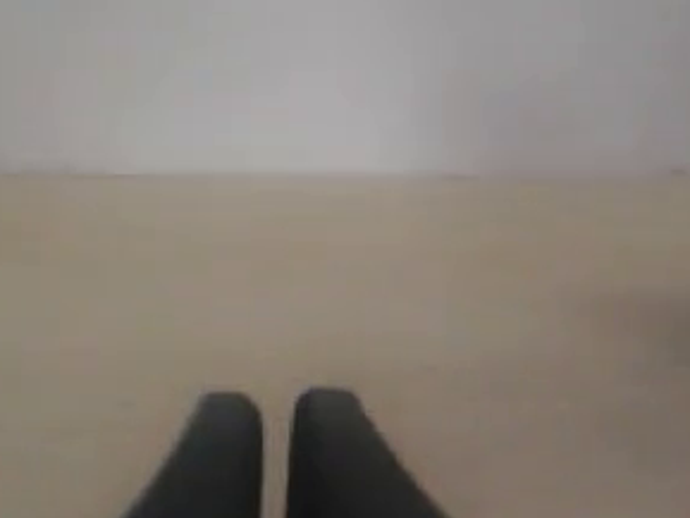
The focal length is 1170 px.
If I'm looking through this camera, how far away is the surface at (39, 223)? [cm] 72.8
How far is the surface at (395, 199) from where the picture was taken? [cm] 76.9
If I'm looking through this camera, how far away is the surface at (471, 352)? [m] 0.642
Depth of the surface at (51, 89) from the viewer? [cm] 73.3
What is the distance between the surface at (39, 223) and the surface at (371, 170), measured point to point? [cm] 22.2
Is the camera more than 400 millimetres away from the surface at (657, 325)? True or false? true
